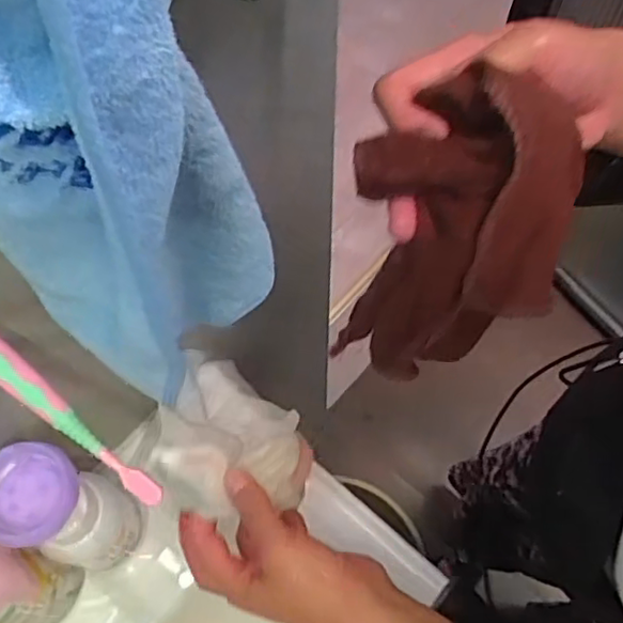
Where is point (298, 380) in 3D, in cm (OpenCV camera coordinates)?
(-2.6, 13.9, 135.3)

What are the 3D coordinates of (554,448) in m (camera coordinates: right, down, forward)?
(0.169, 0.095, 0.472)

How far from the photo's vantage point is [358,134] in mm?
1923

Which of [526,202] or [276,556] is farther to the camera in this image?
[276,556]

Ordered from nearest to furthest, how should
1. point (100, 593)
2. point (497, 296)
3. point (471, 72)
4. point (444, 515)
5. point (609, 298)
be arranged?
point (471, 72)
point (497, 296)
point (100, 593)
point (444, 515)
point (609, 298)

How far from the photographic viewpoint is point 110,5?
0.17 meters

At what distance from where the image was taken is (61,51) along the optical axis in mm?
169

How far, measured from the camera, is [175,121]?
0.21 m

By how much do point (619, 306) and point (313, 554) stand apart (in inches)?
53.21

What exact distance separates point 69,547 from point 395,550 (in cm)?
27.5

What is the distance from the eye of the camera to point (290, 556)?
1.288 ft

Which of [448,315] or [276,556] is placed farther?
[276,556]

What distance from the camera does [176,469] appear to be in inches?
16.36

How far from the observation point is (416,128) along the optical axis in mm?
317

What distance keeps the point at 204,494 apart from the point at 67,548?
0.498 ft

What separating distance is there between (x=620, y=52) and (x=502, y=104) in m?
0.12

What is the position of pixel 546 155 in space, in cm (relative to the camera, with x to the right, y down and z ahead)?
(10.6, -7.0, 31.0)

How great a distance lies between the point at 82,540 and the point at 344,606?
21.9 cm

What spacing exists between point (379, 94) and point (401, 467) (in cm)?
121.1

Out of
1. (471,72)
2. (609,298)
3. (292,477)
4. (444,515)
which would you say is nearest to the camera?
(471,72)

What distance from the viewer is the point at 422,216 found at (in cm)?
31.6

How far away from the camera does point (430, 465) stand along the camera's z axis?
144.6cm

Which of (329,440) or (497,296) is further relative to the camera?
(329,440)
